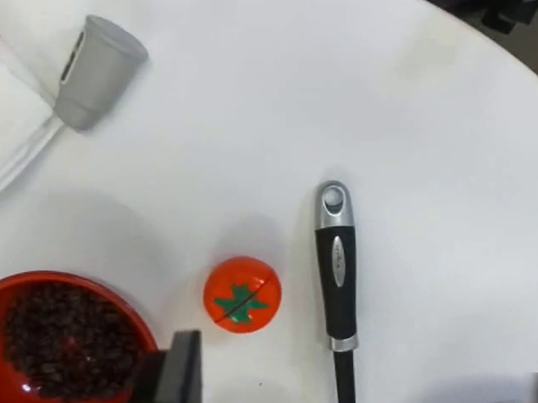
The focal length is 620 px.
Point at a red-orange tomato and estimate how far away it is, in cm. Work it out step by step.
Position in the image: (241, 292)
Edges: (203, 294), (280, 294)
Span in pixels = 280 - 203 = 77 px
True span: about 5.8 cm
Distance = focal length * true span / span in pixels = 620 * 5.8 / 77 = 46.7 cm
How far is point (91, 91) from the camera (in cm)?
43.6
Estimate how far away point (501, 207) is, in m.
0.47
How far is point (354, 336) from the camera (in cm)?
48.6
